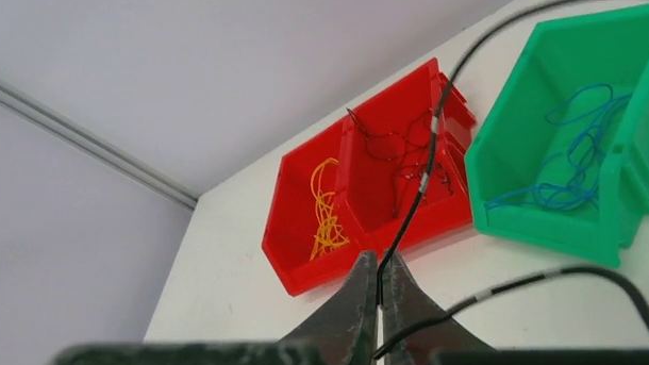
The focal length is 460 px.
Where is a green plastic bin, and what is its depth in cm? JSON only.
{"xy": [564, 198], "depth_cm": 37.6}
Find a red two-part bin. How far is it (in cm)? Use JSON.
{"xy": [385, 142], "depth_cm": 54.2}
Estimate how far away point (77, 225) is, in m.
0.813
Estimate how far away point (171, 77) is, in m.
0.746
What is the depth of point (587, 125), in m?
0.399
